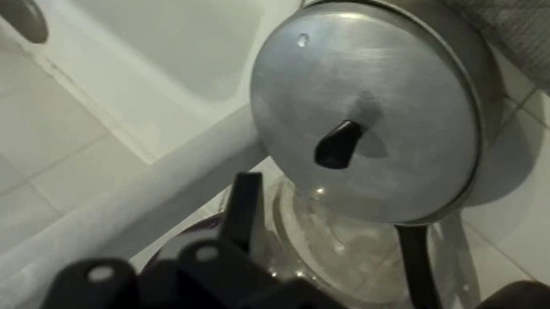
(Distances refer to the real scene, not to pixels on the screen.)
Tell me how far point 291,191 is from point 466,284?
0.585ft

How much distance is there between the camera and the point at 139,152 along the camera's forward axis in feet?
2.376

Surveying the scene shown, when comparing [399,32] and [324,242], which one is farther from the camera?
[324,242]

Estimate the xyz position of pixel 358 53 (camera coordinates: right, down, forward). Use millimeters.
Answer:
(50, -61, 350)

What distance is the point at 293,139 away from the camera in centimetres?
40.7

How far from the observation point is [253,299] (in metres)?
0.097

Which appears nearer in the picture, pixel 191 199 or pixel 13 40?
pixel 191 199

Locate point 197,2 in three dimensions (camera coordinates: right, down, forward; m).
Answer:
(-0.093, -0.184, 0.719)

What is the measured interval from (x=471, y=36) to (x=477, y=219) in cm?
15.6

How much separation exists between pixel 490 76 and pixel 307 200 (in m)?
0.250

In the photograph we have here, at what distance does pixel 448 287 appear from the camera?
51.0cm

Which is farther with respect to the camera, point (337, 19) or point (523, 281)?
point (523, 281)

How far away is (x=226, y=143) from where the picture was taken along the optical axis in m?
0.423

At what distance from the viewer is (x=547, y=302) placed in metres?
0.427

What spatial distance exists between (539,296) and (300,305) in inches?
15.53

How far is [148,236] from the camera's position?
382mm

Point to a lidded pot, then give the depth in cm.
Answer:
(358, 105), 36.6 cm

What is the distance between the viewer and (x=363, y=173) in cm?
39.5
